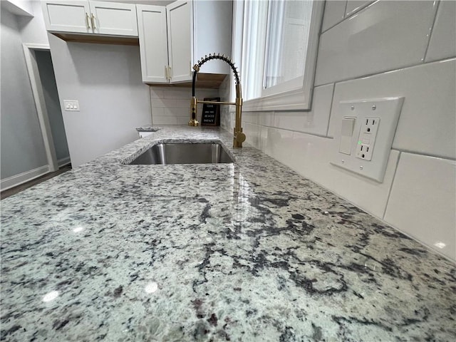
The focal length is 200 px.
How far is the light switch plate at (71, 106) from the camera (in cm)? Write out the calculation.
Edges: (63, 105), (79, 105)
Physical size ~ 21.6 cm
Size in pixels = 79 - 63 = 16 px
Distance = focal length * physical size / size in pixels = 200 * 21.6 / 16 = 270.0 cm
